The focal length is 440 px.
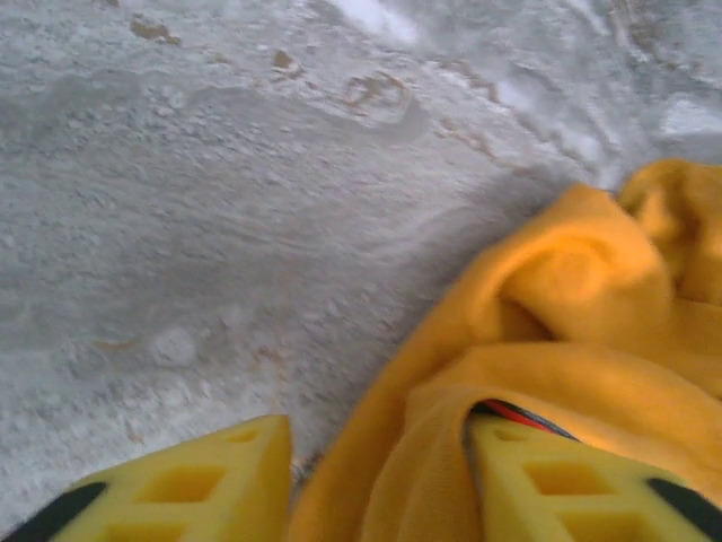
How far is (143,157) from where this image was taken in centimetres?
11.3

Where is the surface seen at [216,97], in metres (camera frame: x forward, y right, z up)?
(0.119, -0.041, 0.047)

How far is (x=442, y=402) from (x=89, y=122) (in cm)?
10.8

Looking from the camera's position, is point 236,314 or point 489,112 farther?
point 489,112

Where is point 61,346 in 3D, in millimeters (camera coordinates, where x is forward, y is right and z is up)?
(107, -75, -18)

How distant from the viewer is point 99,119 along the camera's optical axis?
109 mm

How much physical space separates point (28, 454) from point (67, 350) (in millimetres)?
26

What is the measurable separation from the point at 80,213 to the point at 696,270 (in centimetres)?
20.5

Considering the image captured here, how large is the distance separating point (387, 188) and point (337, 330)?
47 mm

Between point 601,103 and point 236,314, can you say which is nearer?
point 236,314

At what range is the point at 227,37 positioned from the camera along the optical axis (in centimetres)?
12.0

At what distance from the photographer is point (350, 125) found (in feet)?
0.44

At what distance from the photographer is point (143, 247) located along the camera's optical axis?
113mm

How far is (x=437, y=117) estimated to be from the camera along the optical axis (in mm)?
145

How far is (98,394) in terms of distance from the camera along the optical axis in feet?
0.36

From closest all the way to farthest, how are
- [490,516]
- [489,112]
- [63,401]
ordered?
[490,516] < [63,401] < [489,112]

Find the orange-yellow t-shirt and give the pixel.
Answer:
(542,340)

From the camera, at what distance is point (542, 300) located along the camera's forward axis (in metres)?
0.14

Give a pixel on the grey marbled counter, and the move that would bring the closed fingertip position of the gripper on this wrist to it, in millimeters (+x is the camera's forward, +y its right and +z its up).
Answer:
(227, 203), offset (28, -39, 54)
